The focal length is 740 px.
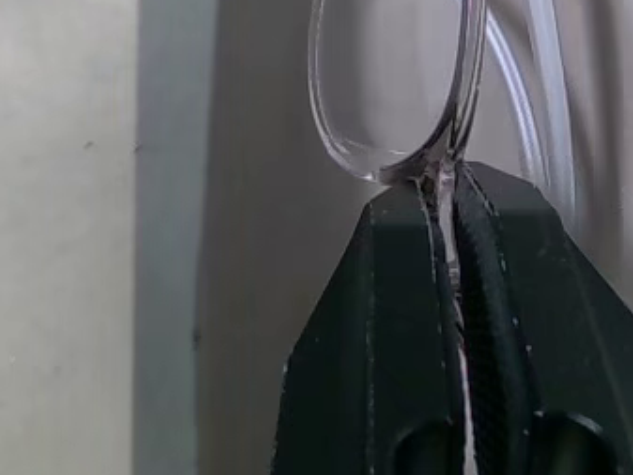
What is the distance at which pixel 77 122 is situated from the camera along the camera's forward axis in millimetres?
147

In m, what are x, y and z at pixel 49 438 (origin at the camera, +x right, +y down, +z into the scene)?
(-0.048, 0.036, 0.144)

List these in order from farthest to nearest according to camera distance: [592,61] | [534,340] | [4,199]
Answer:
[4,199], [592,61], [534,340]

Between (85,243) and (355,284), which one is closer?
(355,284)

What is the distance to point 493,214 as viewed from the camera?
79 millimetres

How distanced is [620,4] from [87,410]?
0.393 ft

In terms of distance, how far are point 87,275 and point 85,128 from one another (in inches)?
1.12

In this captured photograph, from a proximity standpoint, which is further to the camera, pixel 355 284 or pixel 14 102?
pixel 14 102

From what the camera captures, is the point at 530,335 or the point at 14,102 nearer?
the point at 530,335

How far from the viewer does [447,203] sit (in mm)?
88

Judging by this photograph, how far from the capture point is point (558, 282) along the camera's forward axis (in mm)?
70

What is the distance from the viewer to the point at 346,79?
124 mm

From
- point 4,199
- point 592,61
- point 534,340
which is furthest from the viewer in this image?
point 4,199

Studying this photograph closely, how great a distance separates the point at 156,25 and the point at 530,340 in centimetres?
9.6

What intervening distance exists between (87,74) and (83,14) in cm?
1.3

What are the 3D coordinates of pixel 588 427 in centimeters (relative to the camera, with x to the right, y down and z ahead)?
(2.2, 1.5, 6.0)

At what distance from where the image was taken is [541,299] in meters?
0.07

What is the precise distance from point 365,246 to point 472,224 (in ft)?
0.04

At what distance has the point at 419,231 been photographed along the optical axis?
0.261 ft

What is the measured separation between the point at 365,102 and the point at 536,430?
0.241 feet

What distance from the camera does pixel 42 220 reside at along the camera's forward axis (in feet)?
0.48

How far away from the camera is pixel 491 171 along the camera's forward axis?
90 millimetres

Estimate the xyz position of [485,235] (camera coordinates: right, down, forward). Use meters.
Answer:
(0.018, 0.000, 0.077)
